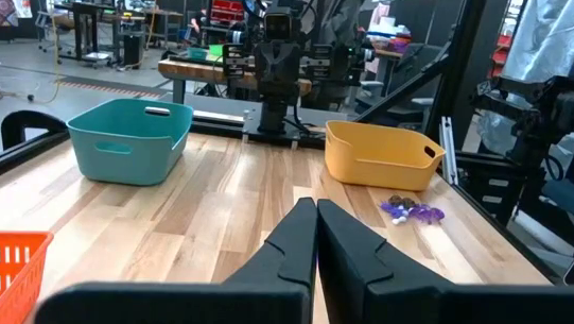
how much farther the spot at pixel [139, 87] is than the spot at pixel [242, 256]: 4.2 metres.
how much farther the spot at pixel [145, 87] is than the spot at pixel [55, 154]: 4.1 metres.
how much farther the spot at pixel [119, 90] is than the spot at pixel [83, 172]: 3.9 metres.
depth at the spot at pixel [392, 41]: 3.9 metres.
